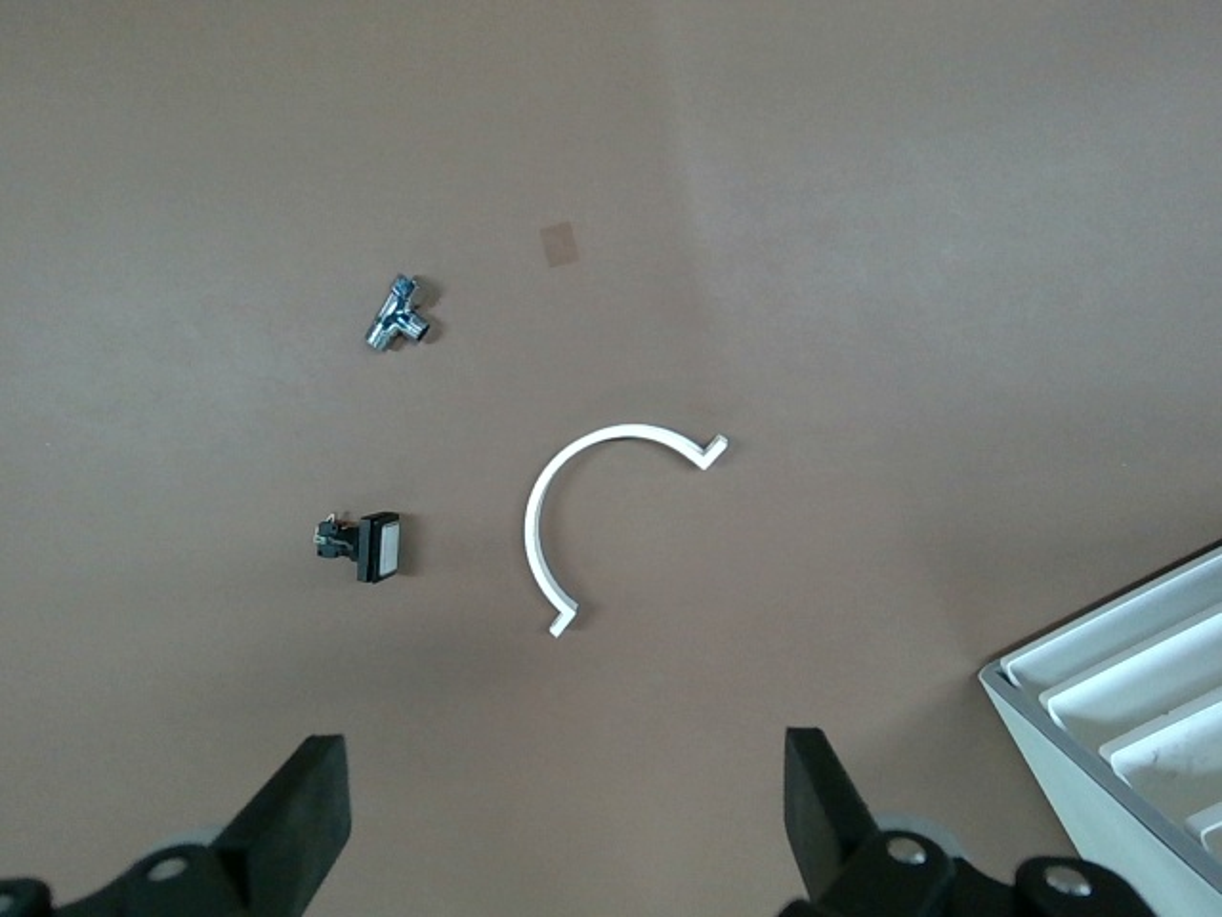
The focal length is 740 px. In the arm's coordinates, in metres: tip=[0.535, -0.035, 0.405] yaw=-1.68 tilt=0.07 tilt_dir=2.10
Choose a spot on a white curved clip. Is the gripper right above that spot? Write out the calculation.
White curved clip: pixel (631, 430)
Going straight down, the gripper lands at: (633, 479)
Error right in the picture ≈ -0.001 m
Error up in the picture ≈ 0.038 m
Picture right, in the arm's axes = (cos(yaw), sin(yaw)) = (cos(-1.68), sin(-1.68)) = (-0.109, -0.994)
Picture up, in the arm's axes = (-sin(yaw), cos(yaw)) = (0.994, -0.109)
Move = error right * picture right + error up * picture up = -0.001 * (-0.109, -0.994) + 0.038 * (0.994, -0.109) = (0.038, -0.003) m
Target = tip + move = (0.535, -0.035) + (0.038, -0.003) = (0.573, -0.038) m
Distance to move = sqrt(0.038^2 + (-0.003)^2) = 0.038 m
Lined up (within 0.02 m)? 0.038 >= 0.02, so no
